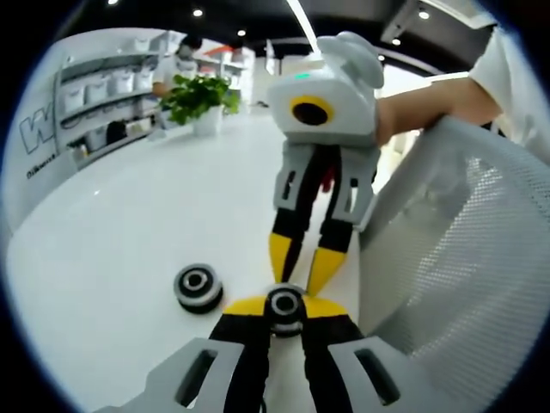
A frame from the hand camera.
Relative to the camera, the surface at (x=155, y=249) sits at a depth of 0.175 metres.
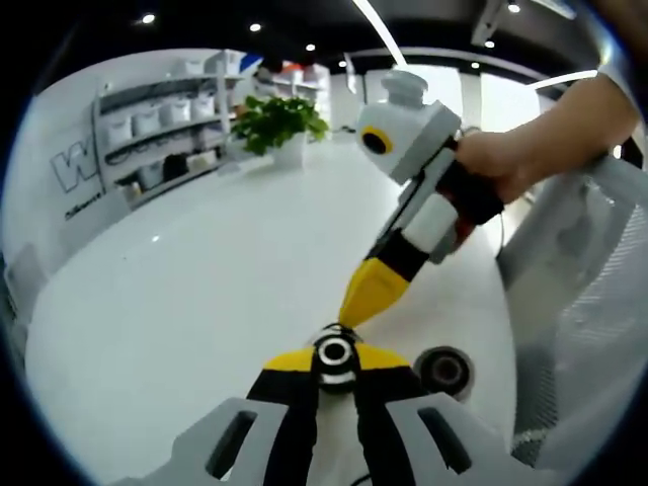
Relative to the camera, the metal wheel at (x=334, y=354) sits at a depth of 0.121 metres.
